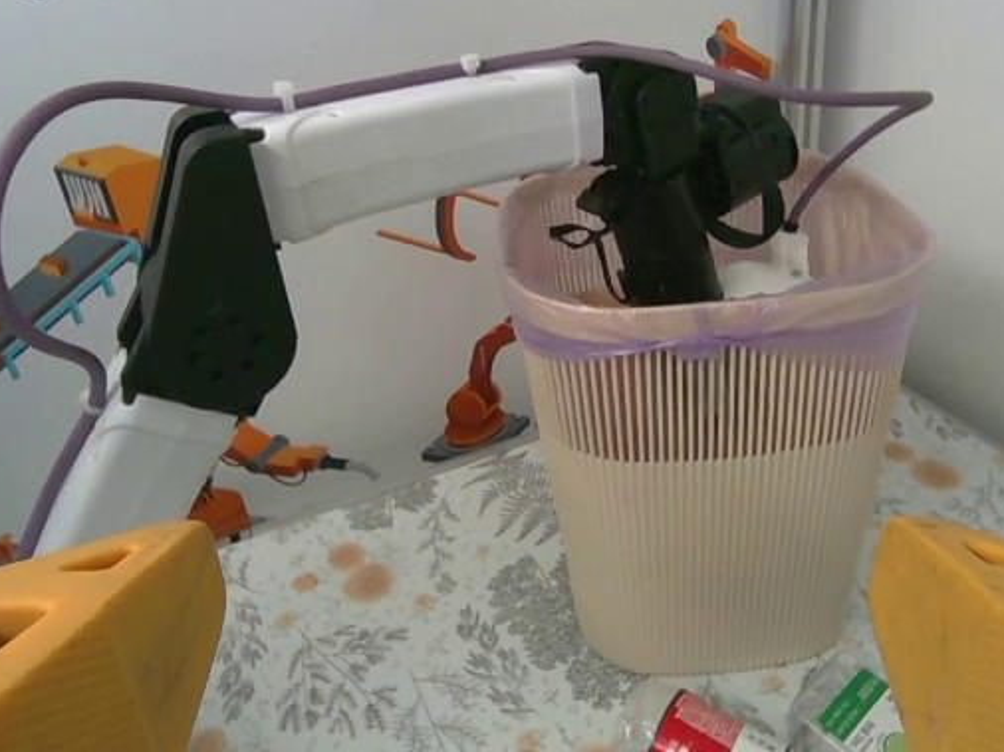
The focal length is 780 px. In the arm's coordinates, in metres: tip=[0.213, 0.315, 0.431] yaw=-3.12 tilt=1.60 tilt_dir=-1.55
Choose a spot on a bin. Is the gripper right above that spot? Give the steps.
Bin: at (719, 475)
Spot straight below the gripper: below the image
Error right in the image ≈ 0.082 m
Error up in the image ≈ 0.280 m
Image right, in the arm's axes = (cos(yaw), sin(yaw)) = (cos(-3.12), sin(-3.12)) = (-1.000, -0.022)
Image up, in the arm's axes = (-sin(yaw), cos(yaw)) = (0.022, -1.000)
Move = error right × image right + error up × image up = 0.082 × (-1.000, -0.022) + 0.280 × (0.022, -1.000) = (-0.076, -0.282) m
New position = tip + move = (0.213, 0.315) + (-0.076, -0.282) = (0.137, 0.033) m
Length of the move = √((-0.076)² + (-0.282)²) = 0.292 m
Lined up (within 0.02 m)? 0.292 ≥ 0.02, so no
